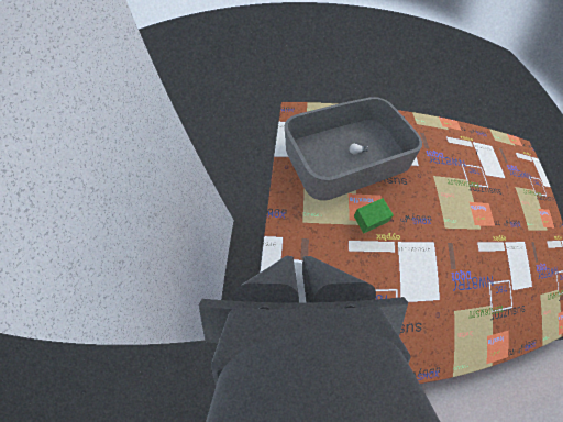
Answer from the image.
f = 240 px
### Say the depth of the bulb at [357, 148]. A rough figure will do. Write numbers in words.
fifty centimetres

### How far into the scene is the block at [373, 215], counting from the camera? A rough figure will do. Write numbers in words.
forty-two centimetres

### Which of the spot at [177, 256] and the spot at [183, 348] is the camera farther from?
the spot at [183, 348]

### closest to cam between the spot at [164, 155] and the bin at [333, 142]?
the bin at [333, 142]

